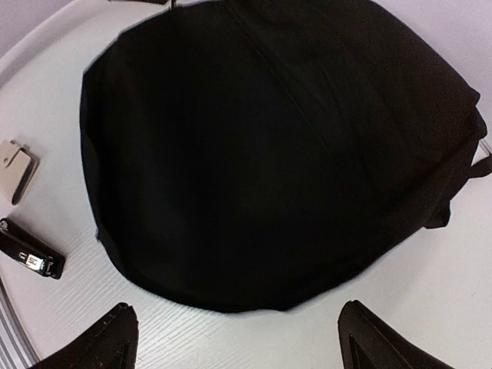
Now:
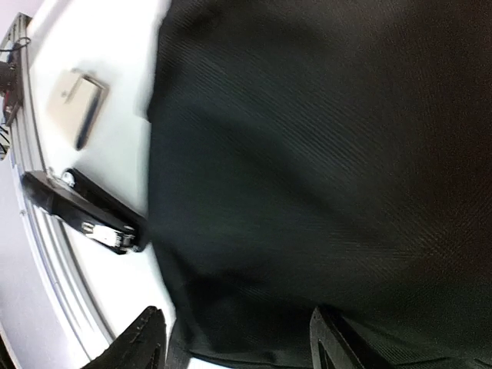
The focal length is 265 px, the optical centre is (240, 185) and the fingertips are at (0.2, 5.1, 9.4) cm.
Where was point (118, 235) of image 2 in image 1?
[44, 262]
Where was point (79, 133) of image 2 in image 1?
[15, 191]
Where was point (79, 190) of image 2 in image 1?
[12, 234]
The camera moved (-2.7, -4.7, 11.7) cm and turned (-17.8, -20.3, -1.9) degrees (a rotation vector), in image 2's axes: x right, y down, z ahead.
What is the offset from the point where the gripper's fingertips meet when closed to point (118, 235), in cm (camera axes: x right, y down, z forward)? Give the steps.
Match in image 1: (44, 262)
Lens distortion: too large to triangulate
Estimated depth ≈ 20.2 cm
Right of the camera ≈ -10.1 cm
Down from the camera ≈ 4.2 cm
From the fingertips = (right, down, depth) − fingertips = (-10.1, 4.2, 20.2) − (0.2, 5.1, 9.4) = (-10.3, -0.9, 10.8) cm
If I closed now, would that point be between the fingertips? no
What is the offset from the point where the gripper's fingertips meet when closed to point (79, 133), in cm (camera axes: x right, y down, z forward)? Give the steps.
Match in image 1: (15, 191)
Lens distortion: too large to triangulate
Estimated depth ≈ 25.1 cm
Right of the camera ≈ -17.7 cm
Down from the camera ≈ -5.7 cm
From the fingertips = (right, down, depth) − fingertips = (-17.7, -5.7, 25.1) − (0.2, 5.1, 9.4) = (-17.9, -10.8, 15.7) cm
If I closed now, would that point be between the fingertips? no
